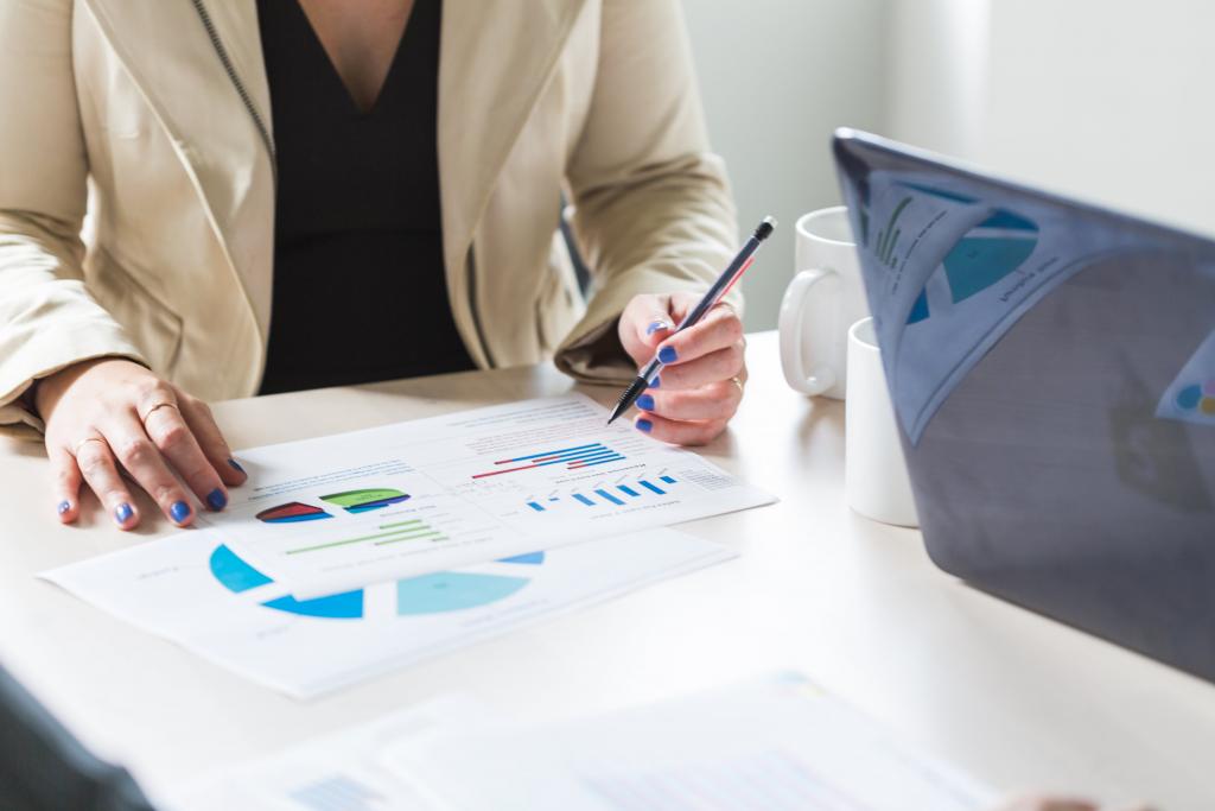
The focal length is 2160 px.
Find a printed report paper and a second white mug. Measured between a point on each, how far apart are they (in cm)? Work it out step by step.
Printed report paper: at (361, 616), depth ≈ 91.3 cm
Second white mug: at (821, 305), depth ≈ 113.2 cm
Offset across the image ≈ 25.8 cm
Depth offset = 113.2 - 91.3 = 21.9 cm
Distance = sqrt(offset across the image^2 + depth offset^2) = sqrt(25.8^2 + 21.9^2) = 33.8 cm
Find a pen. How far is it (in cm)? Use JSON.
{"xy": [698, 311], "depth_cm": 112.6}
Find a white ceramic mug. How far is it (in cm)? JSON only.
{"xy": [873, 438], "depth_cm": 98.7}
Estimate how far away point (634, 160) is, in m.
1.43
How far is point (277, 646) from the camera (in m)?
0.89
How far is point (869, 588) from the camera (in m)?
0.93
